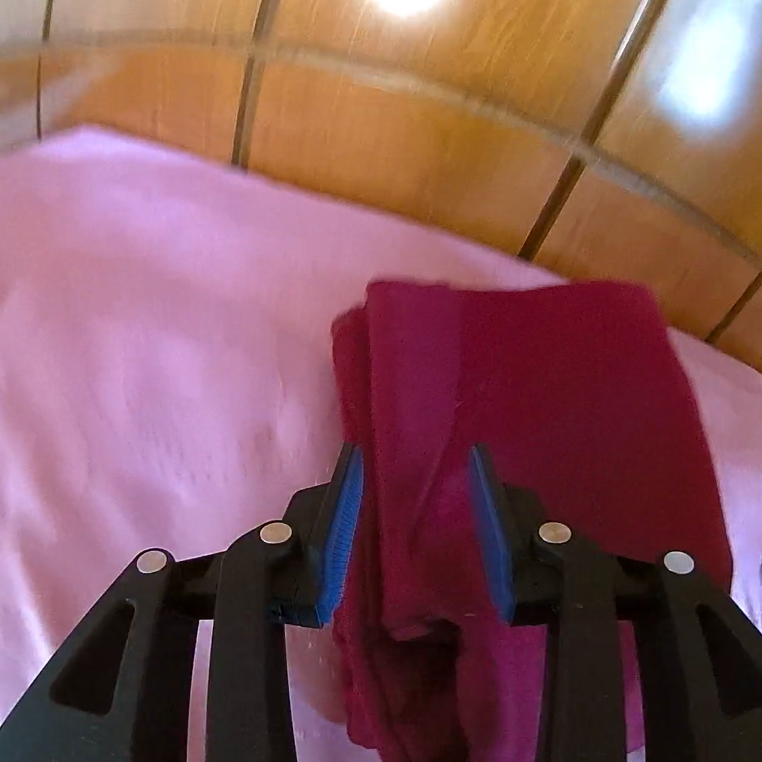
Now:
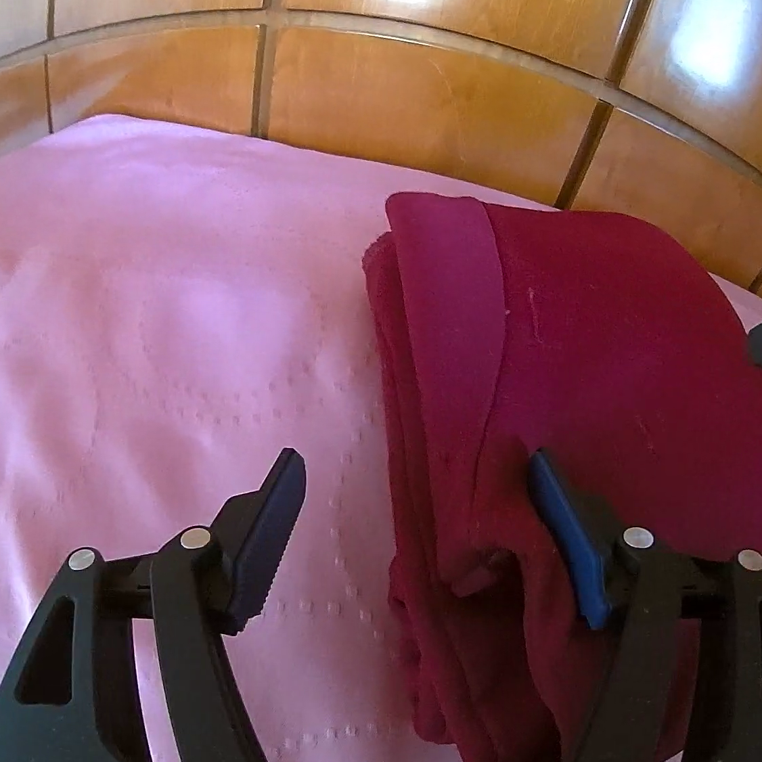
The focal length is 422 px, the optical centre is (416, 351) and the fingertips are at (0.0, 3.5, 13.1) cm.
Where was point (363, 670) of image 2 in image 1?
[309, 687]
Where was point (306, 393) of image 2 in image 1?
[268, 457]
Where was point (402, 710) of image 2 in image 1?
[339, 719]
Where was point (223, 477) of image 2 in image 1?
[198, 529]
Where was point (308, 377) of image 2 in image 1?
[270, 441]
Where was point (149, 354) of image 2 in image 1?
[131, 406]
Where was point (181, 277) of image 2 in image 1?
[160, 327]
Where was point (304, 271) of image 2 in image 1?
[272, 330]
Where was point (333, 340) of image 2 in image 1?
[295, 405]
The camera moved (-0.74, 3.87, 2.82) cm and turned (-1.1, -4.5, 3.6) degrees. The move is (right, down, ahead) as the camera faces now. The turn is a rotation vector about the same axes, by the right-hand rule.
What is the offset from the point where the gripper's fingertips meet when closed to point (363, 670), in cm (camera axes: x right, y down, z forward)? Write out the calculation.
In image 1: (309, 687)
Lens distortion: too large to triangulate
Estimated depth ≈ 12.2 cm
Right of the camera ≈ -2.0 cm
Down from the camera ≈ 11.8 cm
From the fingertips = (right, down, depth) - fingertips = (-2.0, 11.8, 12.2) - (0.0, 3.5, 13.1) = (-2.0, 8.3, -0.9) cm
Is that point where the fingertips would close? no
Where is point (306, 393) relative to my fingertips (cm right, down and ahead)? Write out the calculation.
In image 1: (268, 457)
Lens distortion: too large to triangulate
Estimated depth ≈ 20.4 cm
Right of the camera ≈ -5.5 cm
Down from the camera ≈ 2.1 cm
From the fingertips = (right, down, depth) - fingertips = (-5.5, 2.1, 20.4) - (0.0, 3.5, 13.1) = (-5.5, -1.4, 7.3) cm
Is that point where the fingertips would close? no
